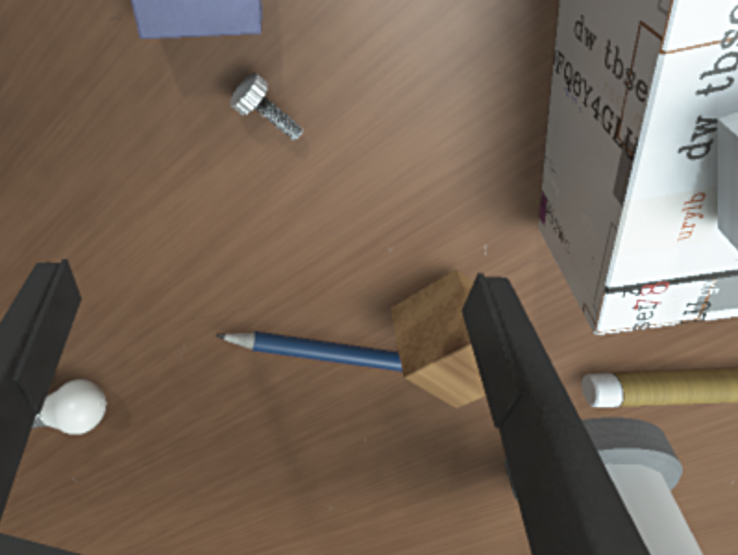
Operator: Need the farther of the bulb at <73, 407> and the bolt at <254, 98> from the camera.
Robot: the bulb
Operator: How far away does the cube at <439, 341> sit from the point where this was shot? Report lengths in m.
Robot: 0.208 meters
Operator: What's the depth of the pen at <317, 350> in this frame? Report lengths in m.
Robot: 0.240 meters
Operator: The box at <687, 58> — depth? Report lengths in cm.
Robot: 10.7 centimeters
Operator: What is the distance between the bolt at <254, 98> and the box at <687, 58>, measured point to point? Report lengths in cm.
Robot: 9.7 centimeters
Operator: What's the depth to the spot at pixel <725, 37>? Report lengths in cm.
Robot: 10.5 centimeters
